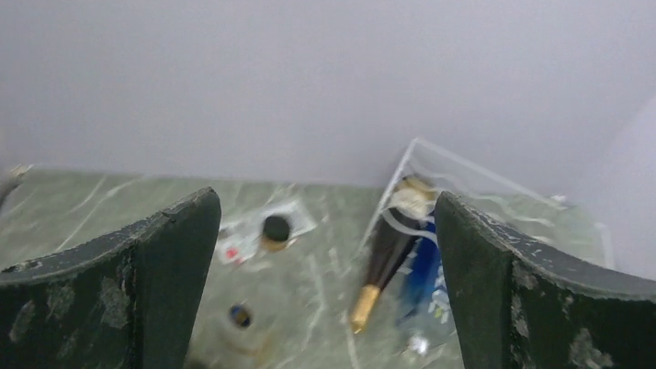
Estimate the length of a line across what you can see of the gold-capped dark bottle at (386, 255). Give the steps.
Actual size ≈ 5.5 cm
Opposite edges: (371, 248), (402, 263)
Apparent size = sqrt((402 - 371)^2 + (263 - 248)^2) = 34 px
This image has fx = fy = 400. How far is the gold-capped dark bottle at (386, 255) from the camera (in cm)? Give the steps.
Distance = focal length * actual size / apparent size = 400 * 5.5 / 34 = 64.7 cm
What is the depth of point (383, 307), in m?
0.630
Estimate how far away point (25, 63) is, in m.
0.555
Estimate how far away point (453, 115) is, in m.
0.761
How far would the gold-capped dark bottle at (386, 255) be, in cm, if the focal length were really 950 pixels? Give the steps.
Distance = focal length * actual size / apparent size = 950 * 5.5 / 34 = 153.7 cm
